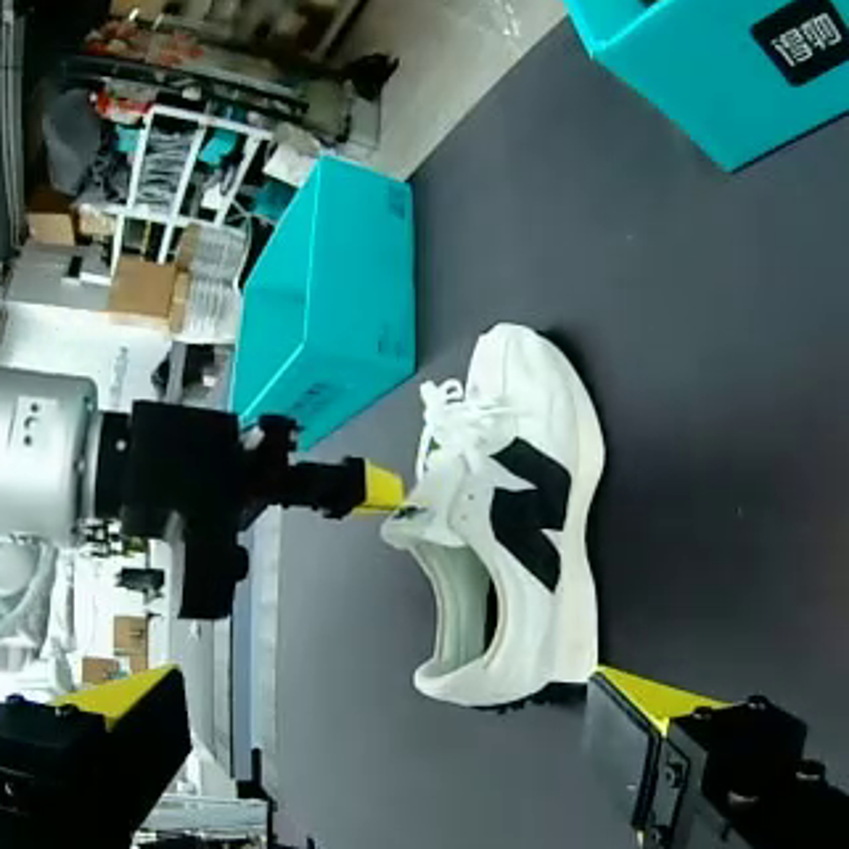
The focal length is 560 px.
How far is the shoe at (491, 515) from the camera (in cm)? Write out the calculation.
Real size ≈ 13.3 cm
Opposite edges: (395, 513), (586, 518)
Apparent size = √((586 - 395)² + (518 - 513)²) = 191 px
Depth = focal length · real size / apparent size = 560 · 13.3 / 191 = 39.0 cm
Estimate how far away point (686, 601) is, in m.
0.304
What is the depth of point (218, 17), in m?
3.829
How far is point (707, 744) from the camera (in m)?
0.063
